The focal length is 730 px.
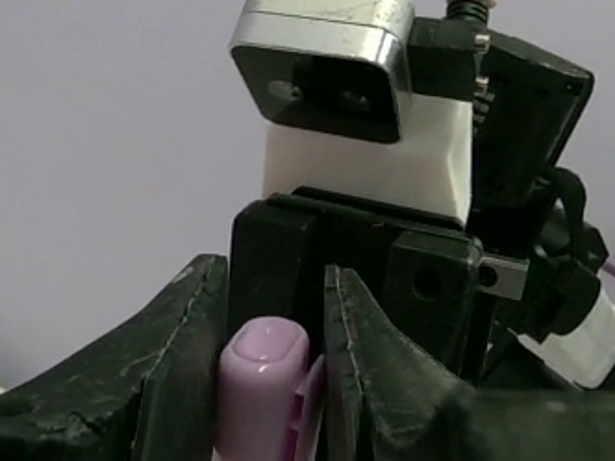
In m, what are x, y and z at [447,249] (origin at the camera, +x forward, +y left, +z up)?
(0.190, -0.036, -0.005)

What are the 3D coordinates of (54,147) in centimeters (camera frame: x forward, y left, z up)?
(83.5, 29.2, 9.6)

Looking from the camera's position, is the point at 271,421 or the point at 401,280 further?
the point at 401,280

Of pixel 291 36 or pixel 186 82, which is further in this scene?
pixel 186 82

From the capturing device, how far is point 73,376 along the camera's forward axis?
8.8 cm

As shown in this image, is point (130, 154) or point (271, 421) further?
point (130, 154)

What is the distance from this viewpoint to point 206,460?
0.420 feet

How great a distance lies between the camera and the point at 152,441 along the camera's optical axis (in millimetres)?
84

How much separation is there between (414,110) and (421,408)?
129mm

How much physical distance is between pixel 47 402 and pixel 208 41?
73.5cm

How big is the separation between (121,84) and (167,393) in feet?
2.50

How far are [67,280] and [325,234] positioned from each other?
0.71m

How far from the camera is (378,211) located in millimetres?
206

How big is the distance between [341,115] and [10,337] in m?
0.79

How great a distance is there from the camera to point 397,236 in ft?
0.65

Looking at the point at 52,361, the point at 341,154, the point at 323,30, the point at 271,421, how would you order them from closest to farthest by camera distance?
the point at 271,421
the point at 323,30
the point at 341,154
the point at 52,361

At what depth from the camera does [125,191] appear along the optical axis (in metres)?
0.82

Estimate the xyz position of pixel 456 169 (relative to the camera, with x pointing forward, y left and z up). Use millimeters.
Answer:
(197, -40, 17)

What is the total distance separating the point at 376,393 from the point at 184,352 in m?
0.03

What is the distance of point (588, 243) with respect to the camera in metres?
0.30

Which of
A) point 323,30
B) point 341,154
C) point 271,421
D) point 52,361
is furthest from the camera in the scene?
point 52,361

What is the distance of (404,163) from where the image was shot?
20.0 cm

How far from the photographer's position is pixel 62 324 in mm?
865
